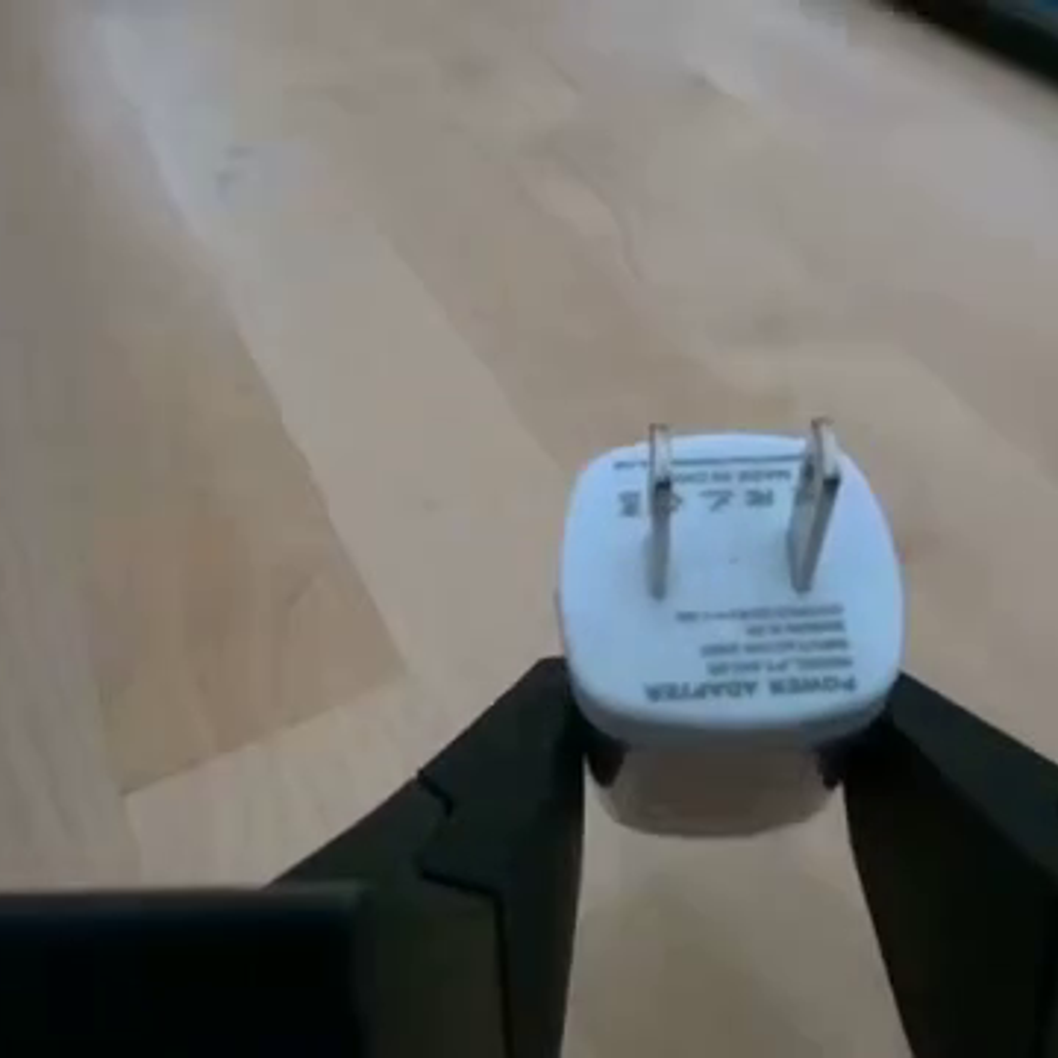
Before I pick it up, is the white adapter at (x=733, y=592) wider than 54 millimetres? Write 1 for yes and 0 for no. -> 0
